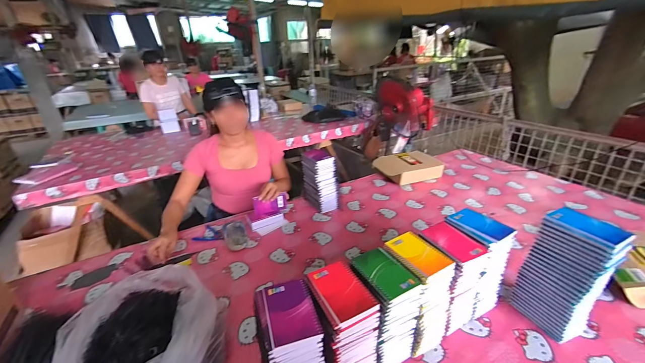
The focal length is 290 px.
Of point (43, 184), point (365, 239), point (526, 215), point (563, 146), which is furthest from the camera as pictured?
point (43, 184)

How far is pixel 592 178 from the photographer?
153.1cm

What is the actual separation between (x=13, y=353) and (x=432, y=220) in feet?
4.337

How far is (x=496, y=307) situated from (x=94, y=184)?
2.189 metres

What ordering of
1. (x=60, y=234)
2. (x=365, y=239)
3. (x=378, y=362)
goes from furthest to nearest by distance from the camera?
(x=60, y=234) → (x=365, y=239) → (x=378, y=362)

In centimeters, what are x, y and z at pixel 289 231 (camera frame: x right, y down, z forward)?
(-13.2, 20.1, 117.4)

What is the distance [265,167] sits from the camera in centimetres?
139.3

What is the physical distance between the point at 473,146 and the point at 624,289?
1.293 metres

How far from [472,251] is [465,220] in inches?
4.60

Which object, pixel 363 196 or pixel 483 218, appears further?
pixel 363 196

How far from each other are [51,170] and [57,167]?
5.3 centimetres

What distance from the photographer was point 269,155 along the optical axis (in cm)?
140.4

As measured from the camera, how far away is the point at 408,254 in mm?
657

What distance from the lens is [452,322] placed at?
0.749 m

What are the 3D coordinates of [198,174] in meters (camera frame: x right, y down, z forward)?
(-0.551, -0.030, 1.291)

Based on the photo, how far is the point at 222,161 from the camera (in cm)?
129.1

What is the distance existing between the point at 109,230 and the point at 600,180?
3.143 metres

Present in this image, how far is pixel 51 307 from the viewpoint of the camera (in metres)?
0.949

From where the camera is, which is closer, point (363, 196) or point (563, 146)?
point (363, 196)

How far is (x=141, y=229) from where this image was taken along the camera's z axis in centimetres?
222.6

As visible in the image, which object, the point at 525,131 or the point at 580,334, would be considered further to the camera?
the point at 525,131

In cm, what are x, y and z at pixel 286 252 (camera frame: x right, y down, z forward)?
(-13.1, 26.0, 105.6)

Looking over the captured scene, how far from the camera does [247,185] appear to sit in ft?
4.550
